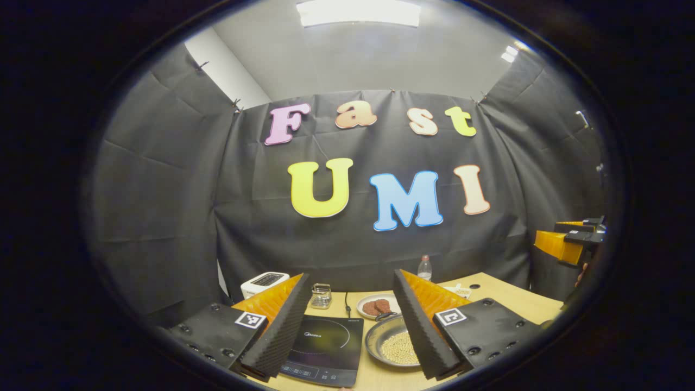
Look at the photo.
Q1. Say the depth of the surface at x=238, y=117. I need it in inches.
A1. Estimated at 44.4 in.

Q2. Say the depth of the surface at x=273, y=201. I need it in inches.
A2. Estimated at 34.6 in.

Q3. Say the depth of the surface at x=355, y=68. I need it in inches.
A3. Estimated at 81.9 in.

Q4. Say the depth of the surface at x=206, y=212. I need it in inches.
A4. Estimated at 29.3 in.

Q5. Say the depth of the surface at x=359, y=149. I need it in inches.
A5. Estimated at 37.7 in.

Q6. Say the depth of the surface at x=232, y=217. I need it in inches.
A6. Estimated at 33.1 in.

